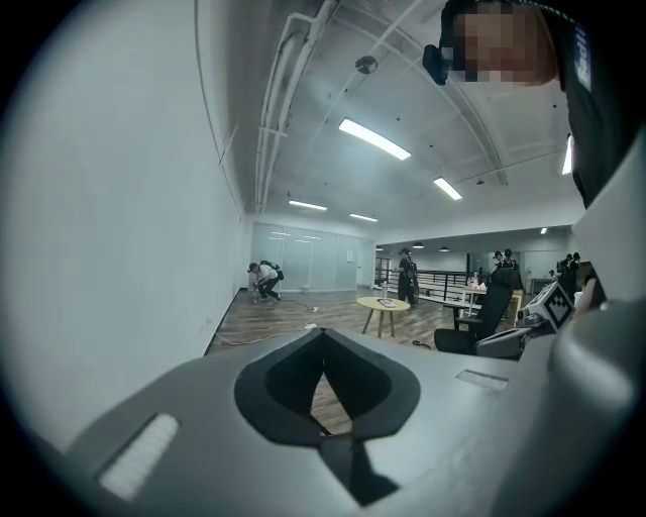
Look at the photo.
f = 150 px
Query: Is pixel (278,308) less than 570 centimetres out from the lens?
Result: yes
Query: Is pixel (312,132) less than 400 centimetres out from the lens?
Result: yes
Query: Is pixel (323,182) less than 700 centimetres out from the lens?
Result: yes
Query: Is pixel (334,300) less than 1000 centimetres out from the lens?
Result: yes
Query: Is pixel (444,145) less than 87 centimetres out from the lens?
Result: no
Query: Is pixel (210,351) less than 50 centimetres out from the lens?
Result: no
